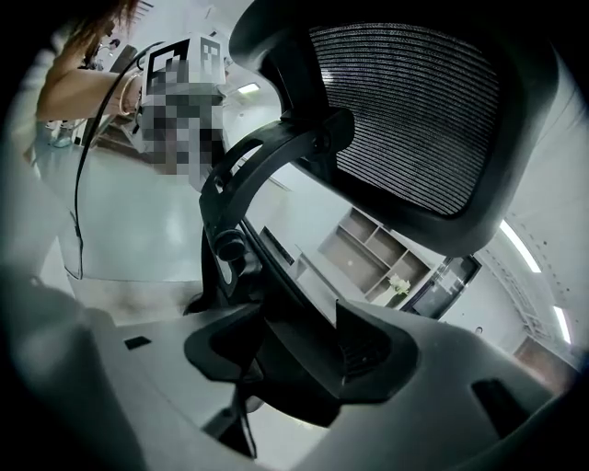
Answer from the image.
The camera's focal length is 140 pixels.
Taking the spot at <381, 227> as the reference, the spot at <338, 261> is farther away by 0.23 meters.
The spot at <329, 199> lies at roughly 1.44 meters from the camera.
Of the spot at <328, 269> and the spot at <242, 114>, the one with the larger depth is the spot at <242, 114>.
